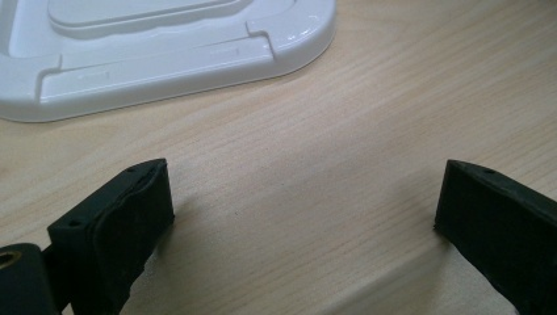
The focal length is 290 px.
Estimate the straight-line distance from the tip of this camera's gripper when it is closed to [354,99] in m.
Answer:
0.04

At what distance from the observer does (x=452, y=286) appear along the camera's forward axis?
90 millimetres

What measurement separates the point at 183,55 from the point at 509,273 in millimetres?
128

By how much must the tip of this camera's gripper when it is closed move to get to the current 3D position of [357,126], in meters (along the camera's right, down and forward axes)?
(0.023, -0.020, 0.003)

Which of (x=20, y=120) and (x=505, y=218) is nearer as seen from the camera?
(x=505, y=218)

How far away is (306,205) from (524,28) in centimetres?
14.4

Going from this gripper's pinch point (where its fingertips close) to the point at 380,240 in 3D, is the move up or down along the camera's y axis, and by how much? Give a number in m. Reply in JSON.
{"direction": "down", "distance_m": 0.021}

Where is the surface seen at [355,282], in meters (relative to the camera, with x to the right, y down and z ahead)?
(0.024, 0.040, 0.091)

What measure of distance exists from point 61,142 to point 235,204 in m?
0.08

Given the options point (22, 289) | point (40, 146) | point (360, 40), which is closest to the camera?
point (22, 289)

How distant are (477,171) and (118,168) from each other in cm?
11.9

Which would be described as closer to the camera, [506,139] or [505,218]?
[505,218]

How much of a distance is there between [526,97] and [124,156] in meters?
0.17

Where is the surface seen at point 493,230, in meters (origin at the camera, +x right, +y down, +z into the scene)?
(0.052, 0.017, 0.068)

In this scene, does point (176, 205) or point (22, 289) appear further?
point (176, 205)

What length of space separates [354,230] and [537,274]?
48mm

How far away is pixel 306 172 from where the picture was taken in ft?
0.35

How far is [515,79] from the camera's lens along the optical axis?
127 mm

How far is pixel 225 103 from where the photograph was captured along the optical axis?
12.2 centimetres

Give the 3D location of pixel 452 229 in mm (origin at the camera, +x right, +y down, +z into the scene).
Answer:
(49, 20, 81)

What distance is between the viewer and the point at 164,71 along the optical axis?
11.6cm

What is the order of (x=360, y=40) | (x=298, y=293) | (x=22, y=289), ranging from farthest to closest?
(x=360, y=40) → (x=298, y=293) → (x=22, y=289)

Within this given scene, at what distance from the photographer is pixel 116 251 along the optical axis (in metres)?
0.06

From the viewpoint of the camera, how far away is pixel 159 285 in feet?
0.30

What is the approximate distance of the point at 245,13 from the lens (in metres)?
0.14

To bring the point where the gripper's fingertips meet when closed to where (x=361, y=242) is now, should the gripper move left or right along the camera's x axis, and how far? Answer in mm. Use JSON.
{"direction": "right", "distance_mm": 19}

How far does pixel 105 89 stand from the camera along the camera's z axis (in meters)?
0.11
